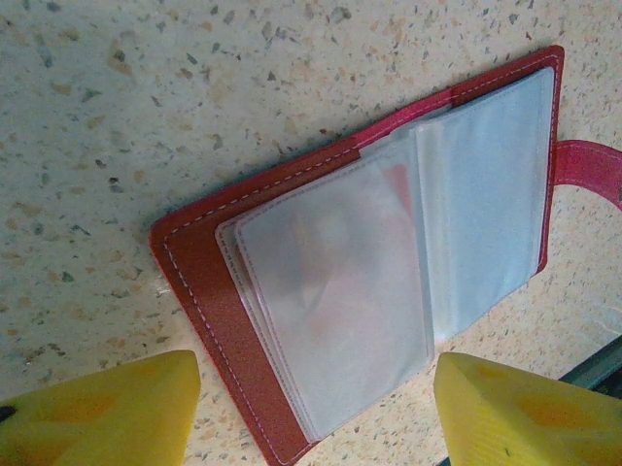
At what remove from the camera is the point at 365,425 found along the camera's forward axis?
0.165 meters

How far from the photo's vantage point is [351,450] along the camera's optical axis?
0.166 m

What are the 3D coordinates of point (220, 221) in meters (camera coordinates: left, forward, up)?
(0.021, 0.089, 0.003)

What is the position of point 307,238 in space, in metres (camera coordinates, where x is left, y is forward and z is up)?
(0.001, 0.101, -0.002)

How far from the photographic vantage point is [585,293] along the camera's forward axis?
0.253 m

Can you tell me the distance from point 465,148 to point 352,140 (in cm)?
4.3

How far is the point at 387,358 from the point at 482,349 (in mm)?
90

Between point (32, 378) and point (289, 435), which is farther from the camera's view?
point (289, 435)

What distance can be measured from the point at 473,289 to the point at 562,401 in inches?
3.52

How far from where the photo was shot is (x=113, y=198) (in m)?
0.081

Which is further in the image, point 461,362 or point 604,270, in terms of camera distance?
point 604,270

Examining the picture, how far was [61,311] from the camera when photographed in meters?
0.083

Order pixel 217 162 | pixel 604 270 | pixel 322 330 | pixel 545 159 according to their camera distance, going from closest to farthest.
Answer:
1. pixel 217 162
2. pixel 322 330
3. pixel 545 159
4. pixel 604 270

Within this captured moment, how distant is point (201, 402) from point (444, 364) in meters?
0.072

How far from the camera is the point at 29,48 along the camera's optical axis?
66 millimetres

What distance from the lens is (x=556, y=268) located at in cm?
21.3

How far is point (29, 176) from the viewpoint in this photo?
0.072 metres

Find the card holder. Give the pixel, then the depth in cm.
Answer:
(204, 291), 9.4 cm
